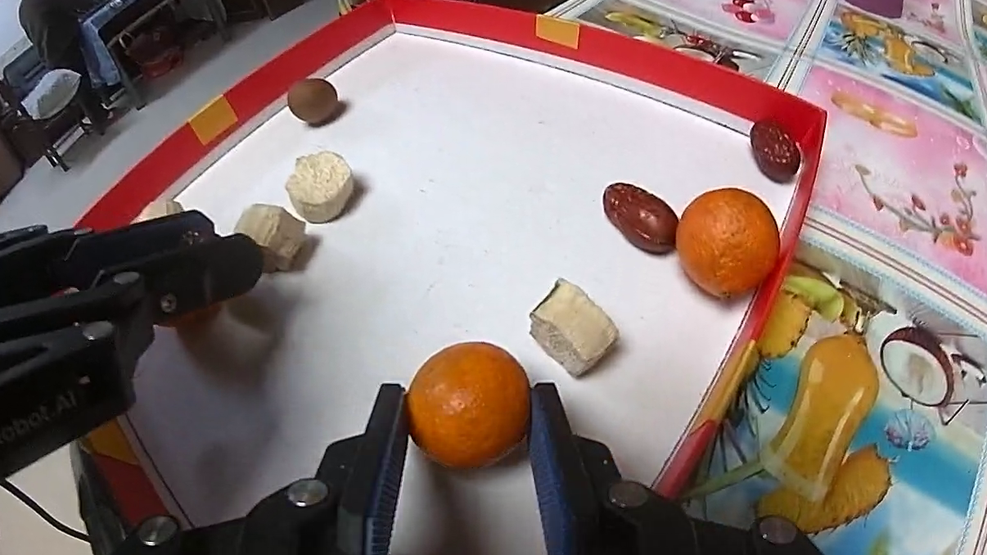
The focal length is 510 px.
Edge to edge, how wide is the orange? [cm]
2.8

closer to camera: the round brown fruit or the pale cut chunk?
pale cut chunk

Which has the larger depth value, the orange or the brown date?
brown date

